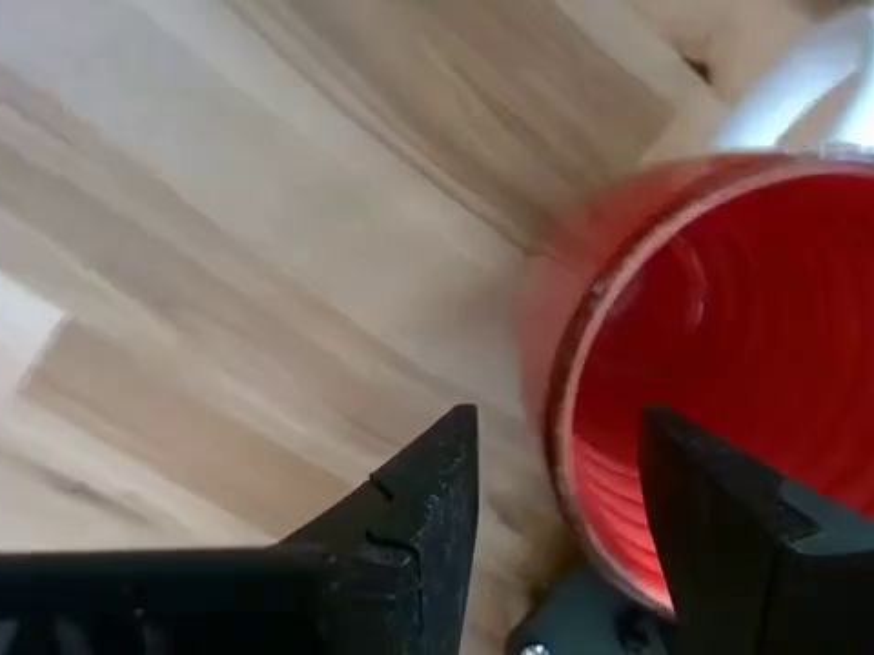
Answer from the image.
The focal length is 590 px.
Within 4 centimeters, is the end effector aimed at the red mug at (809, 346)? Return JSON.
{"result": false}
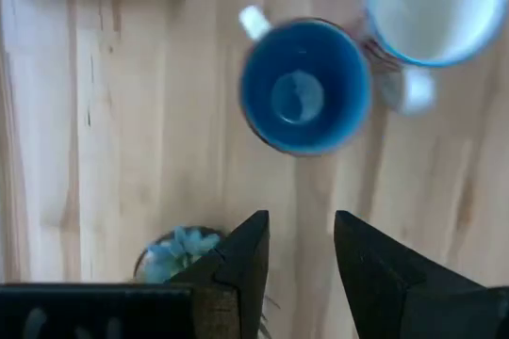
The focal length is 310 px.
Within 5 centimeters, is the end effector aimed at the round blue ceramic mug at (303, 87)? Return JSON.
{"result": true}
